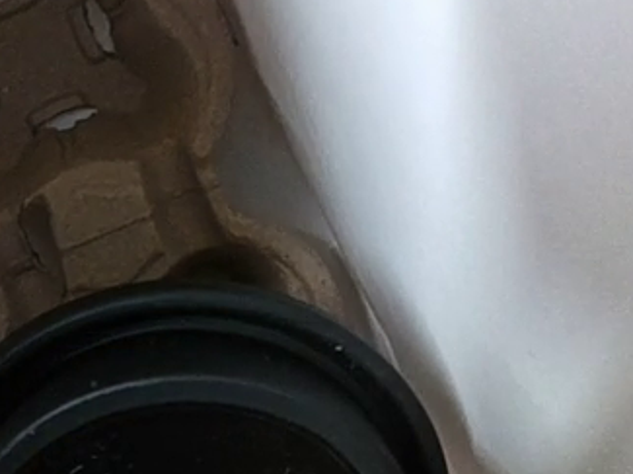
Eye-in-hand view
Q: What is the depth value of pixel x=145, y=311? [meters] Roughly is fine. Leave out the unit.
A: 0.09
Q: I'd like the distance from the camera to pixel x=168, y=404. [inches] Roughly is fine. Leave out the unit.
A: 3
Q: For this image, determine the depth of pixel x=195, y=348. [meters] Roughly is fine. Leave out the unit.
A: 0.09
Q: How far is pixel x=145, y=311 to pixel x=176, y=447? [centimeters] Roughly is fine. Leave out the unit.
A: 2
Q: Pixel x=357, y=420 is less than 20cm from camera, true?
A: yes
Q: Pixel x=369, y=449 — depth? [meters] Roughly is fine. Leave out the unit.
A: 0.08
